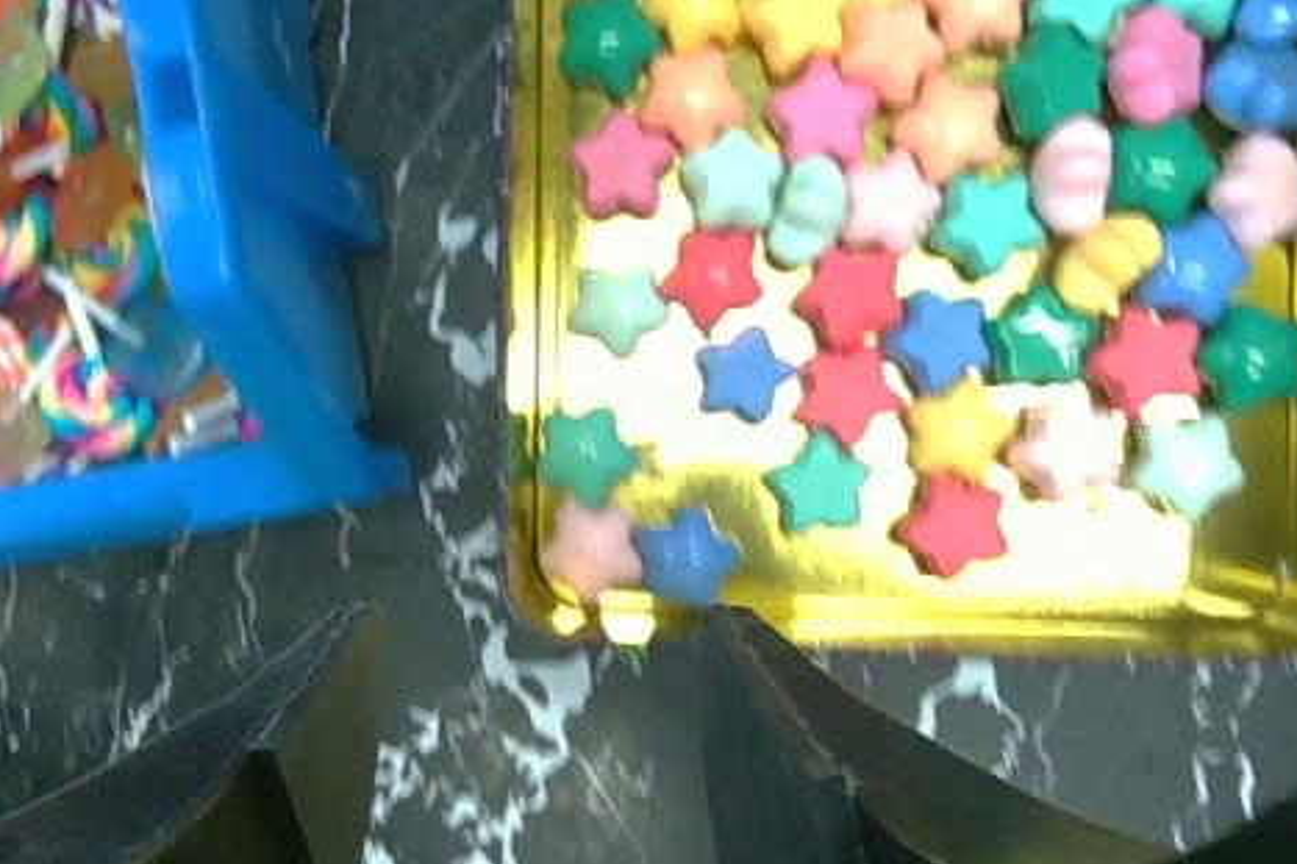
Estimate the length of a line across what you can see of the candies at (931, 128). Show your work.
Physical size ≈ 2.2 cm
Edge pixels: (892, 134), (996, 119)
Size in the image = √((996 − 892)² + (134 − 119)²) = 105 px
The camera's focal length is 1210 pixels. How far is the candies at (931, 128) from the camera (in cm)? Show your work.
Distance = focal length × physical size / size in the image = 1210 × 2.2 / 105 = 25.4 cm
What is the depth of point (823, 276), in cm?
26.4
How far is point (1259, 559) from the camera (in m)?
0.264
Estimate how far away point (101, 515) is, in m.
0.246
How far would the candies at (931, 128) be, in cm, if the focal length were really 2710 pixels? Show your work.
Distance = focal length × physical size / size in the image = 2710 × 2.2 / 105 = 56.8 cm
